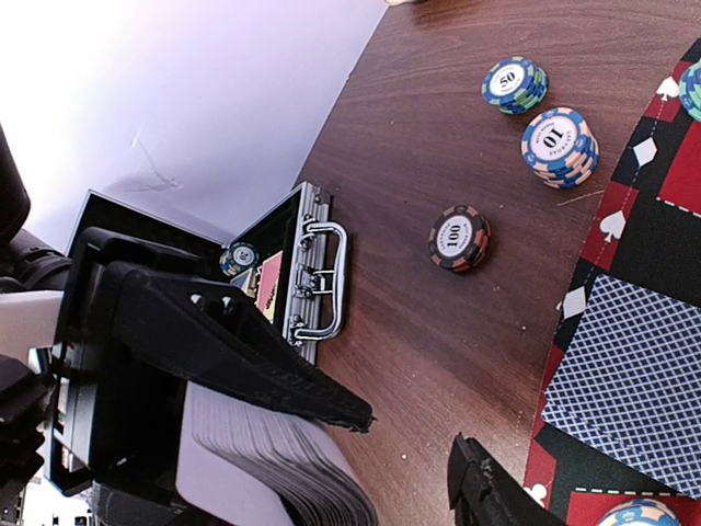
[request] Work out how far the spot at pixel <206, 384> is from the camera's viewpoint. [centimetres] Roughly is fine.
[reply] Roughly 9 centimetres.
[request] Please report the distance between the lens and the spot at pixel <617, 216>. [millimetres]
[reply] Roughly 145 millimetres.
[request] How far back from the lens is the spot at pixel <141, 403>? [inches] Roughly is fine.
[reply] Roughly 4 inches.
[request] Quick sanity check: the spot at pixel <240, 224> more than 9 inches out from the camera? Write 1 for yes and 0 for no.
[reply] 1
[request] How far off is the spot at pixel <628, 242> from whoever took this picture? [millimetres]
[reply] Roughly 138 millimetres.
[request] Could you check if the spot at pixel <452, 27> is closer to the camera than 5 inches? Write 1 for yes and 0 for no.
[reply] 0
